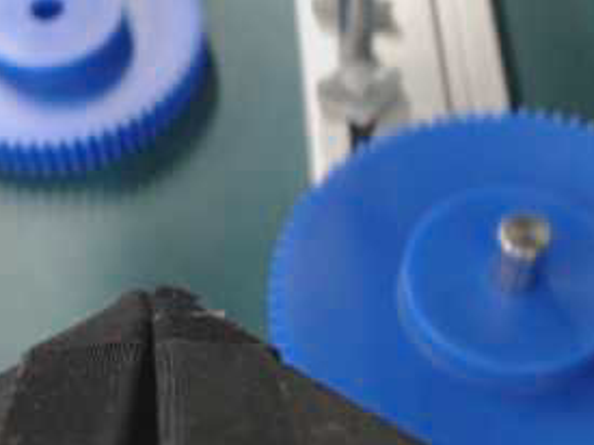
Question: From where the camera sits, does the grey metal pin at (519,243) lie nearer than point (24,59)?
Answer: yes

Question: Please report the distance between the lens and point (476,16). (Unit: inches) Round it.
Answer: Roughly 18 in from the viewpoint.

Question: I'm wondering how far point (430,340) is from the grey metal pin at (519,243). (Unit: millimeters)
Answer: 32 mm

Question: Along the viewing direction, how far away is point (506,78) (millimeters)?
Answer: About 464 mm from the camera.

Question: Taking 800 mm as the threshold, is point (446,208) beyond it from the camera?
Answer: no

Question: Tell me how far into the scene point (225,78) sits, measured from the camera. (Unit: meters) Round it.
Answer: About 0.47 m.

